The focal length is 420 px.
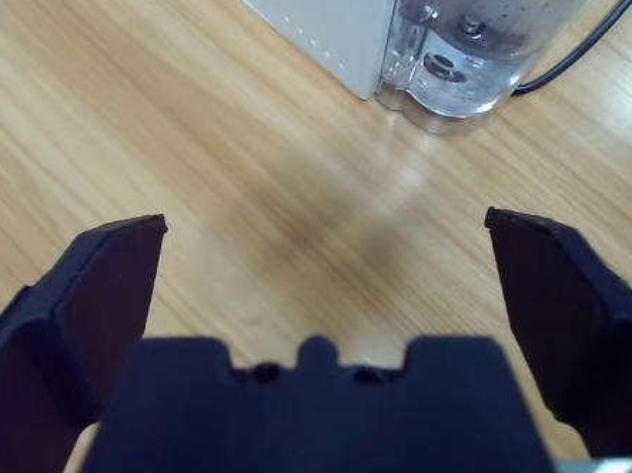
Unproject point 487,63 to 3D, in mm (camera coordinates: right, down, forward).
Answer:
(81, -82, 200)

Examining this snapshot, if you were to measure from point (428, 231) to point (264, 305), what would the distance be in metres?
0.111

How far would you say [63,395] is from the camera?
8.0 cm

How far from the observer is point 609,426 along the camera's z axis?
0.077 m

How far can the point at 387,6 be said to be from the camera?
0.196m

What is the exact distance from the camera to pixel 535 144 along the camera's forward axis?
0.274m

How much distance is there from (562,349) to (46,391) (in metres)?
0.100

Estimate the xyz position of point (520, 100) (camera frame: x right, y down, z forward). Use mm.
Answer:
(135, -90, 280)

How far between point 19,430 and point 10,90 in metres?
0.304

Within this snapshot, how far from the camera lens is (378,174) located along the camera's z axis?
0.272 metres

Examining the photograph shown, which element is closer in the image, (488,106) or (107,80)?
(488,106)

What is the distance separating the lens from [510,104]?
0.279 metres

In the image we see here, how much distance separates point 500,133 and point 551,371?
220mm

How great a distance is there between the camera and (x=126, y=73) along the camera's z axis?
0.290 m

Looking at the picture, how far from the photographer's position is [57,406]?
0.079m

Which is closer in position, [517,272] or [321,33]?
[517,272]

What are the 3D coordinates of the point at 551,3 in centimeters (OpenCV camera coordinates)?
(8.8, -8.8, 15.8)

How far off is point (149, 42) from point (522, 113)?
25.8 cm

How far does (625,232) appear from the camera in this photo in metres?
0.261

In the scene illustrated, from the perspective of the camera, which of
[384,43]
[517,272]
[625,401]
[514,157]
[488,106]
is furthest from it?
[514,157]

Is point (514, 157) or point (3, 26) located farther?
point (3, 26)

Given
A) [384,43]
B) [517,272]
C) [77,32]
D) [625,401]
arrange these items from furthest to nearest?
[77,32] > [384,43] > [517,272] > [625,401]

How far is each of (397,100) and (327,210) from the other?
82 mm
